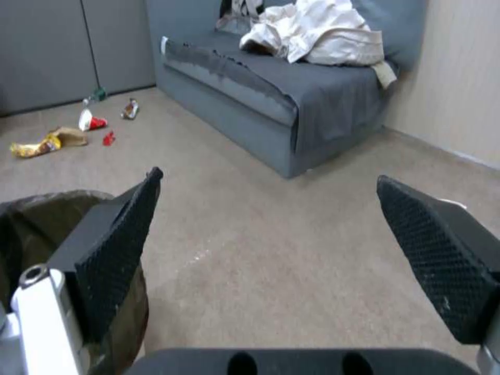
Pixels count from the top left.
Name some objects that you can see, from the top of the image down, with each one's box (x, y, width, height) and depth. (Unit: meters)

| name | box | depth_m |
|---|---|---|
| gray sofa | [147, 0, 242, 178] | 0.843 |
| white cloth | [240, 0, 156, 87] | 1.013 |
| gray cushion | [166, 31, 219, 122] | 0.923 |
| green plastic bottle | [83, 87, 24, 20] | 1.658 |
| red and white cup | [78, 108, 30, 23] | 1.310 |
| yellow snack wrapper | [10, 127, 78, 31] | 1.192 |
| black trash bag bin | [0, 190, 148, 184] | 0.435 |

